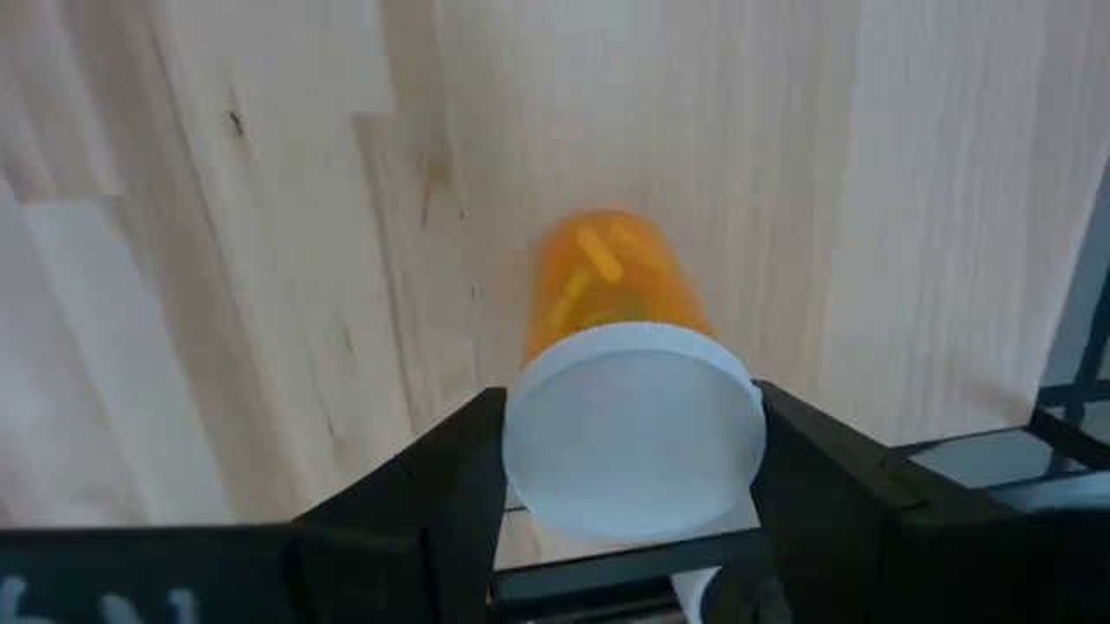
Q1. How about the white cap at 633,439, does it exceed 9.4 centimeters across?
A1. no

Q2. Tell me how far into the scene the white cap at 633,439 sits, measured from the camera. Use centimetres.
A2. about 9.0 centimeters

